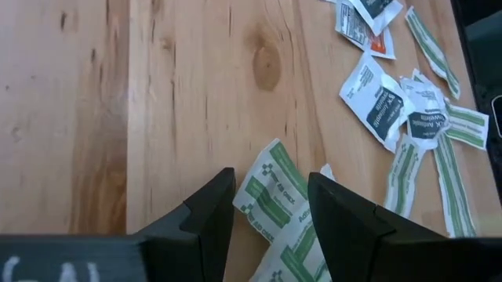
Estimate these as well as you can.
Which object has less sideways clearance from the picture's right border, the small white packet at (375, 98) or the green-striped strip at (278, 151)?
the small white packet

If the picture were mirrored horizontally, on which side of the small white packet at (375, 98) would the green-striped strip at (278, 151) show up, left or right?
right

